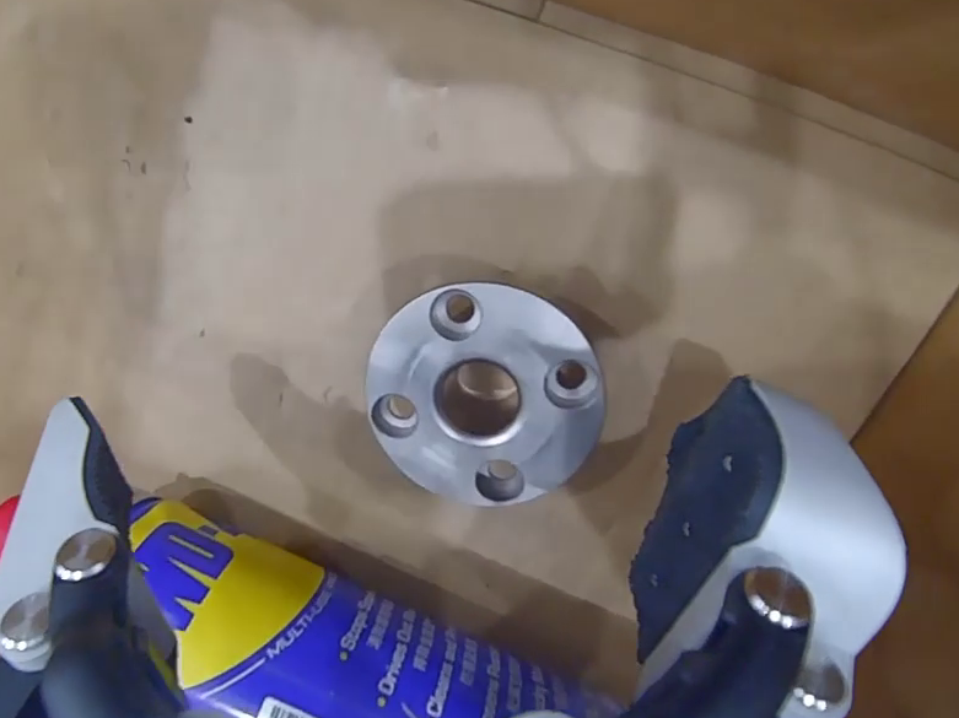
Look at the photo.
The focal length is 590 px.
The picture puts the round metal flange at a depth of 140 millimeters.
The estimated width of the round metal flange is 55 millimeters.
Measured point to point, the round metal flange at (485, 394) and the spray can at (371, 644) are 71 millimeters apart.
